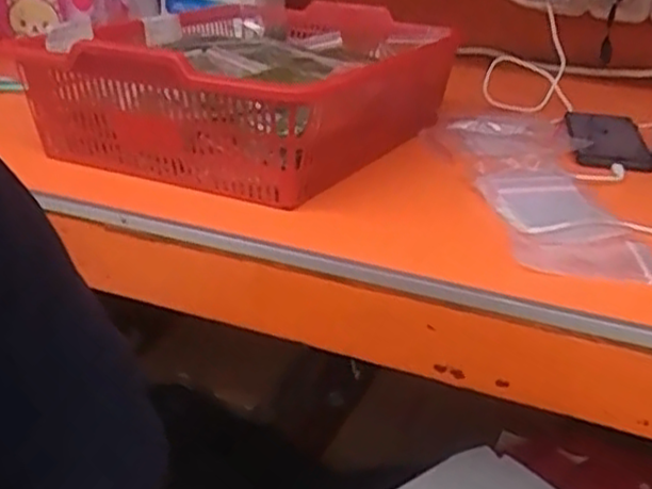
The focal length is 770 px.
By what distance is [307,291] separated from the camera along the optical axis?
53.6 cm

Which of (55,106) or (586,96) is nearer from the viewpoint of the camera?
(55,106)

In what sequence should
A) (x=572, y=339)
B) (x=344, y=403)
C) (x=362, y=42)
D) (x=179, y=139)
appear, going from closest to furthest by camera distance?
(x=572, y=339) < (x=179, y=139) < (x=362, y=42) < (x=344, y=403)

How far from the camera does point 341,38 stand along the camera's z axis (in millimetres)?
923

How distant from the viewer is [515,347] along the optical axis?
1.581 feet

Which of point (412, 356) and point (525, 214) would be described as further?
point (525, 214)

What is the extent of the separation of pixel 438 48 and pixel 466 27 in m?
0.30

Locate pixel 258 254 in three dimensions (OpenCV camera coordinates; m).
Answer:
(-0.047, 0.007, 0.544)

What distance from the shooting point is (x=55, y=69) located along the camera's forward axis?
655mm

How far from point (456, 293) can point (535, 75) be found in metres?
0.58

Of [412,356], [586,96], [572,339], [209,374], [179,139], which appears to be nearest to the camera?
[572,339]

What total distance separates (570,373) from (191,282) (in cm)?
28.0

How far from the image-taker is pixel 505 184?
2.168 ft

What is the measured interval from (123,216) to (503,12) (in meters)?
0.70

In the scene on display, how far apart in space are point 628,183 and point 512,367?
14.06 inches

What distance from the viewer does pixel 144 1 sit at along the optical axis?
1.25 m

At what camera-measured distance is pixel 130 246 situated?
1.954 feet

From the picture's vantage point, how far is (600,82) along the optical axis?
1.06 metres

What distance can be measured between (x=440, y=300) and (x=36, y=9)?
2.726 feet

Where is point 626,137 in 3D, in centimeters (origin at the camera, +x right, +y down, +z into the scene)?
(35.3, -12.5, 89.5)

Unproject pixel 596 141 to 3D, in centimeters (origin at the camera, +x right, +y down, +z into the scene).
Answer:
(33.0, -12.6, 93.3)

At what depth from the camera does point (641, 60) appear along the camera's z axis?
1061 millimetres

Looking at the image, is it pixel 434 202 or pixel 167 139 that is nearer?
pixel 167 139
